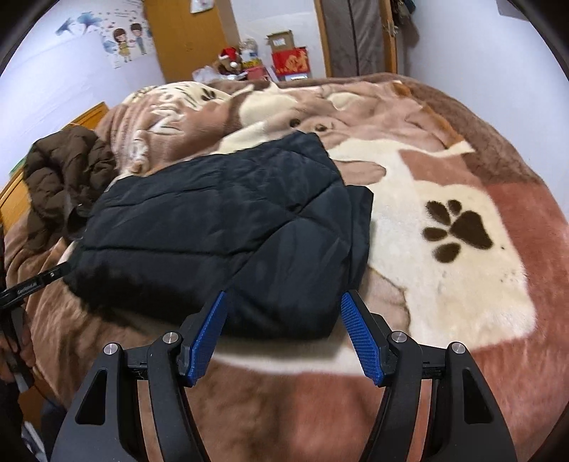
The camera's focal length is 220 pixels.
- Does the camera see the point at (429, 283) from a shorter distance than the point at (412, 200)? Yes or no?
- Yes.
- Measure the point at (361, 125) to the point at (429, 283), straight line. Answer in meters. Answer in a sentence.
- The straight-line distance between the point at (361, 125) and the point at (429, 283) is 0.426 m.
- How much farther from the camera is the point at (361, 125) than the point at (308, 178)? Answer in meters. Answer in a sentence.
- The offset in depth of the point at (361, 125) relative to the point at (308, 178) is 0.245 m.
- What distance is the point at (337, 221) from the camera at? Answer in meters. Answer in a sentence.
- Relative to the camera, the point at (337, 221) sits at a depth of 0.198 m.
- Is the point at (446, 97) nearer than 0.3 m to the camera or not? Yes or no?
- No.
